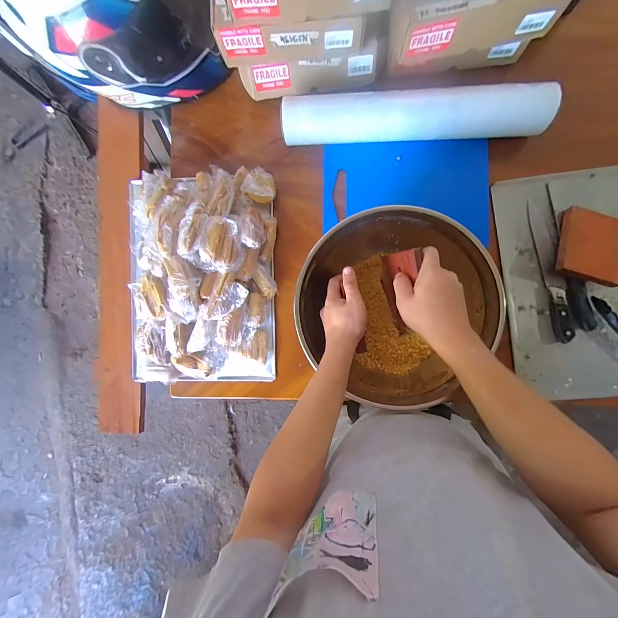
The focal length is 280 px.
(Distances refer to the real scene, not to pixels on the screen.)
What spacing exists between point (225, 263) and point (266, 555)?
0.42 metres

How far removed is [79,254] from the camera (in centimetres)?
148.7

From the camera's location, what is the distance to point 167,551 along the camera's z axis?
130.9 cm

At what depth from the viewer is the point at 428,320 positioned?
1.112 ft

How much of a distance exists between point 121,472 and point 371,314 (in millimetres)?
1545

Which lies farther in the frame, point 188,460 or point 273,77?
point 188,460

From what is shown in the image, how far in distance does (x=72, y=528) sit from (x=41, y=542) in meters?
0.36

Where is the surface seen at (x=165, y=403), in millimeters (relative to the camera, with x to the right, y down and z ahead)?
(-716, 469, 1373)

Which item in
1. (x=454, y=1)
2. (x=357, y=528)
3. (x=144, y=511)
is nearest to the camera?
(x=357, y=528)

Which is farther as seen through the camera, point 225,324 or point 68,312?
point 68,312

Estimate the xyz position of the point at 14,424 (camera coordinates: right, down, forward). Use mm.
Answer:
(-1616, 635, 1514)

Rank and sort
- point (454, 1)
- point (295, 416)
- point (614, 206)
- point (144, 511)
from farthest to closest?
point (144, 511)
point (614, 206)
point (454, 1)
point (295, 416)

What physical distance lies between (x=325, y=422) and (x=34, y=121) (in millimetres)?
2211

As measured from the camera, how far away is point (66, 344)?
1428 mm

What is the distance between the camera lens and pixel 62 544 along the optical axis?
1470 mm

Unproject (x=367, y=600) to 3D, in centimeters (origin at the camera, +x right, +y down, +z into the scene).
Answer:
(3.9, 19.8, 18.6)

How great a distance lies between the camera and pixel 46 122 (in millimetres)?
1475

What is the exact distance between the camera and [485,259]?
0.42 m

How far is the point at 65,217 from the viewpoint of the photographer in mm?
1480

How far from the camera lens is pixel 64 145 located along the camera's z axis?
4.869 ft

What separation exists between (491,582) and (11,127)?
8.120 feet

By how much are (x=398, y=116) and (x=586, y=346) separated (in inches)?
23.17

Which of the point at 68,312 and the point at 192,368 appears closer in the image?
the point at 192,368
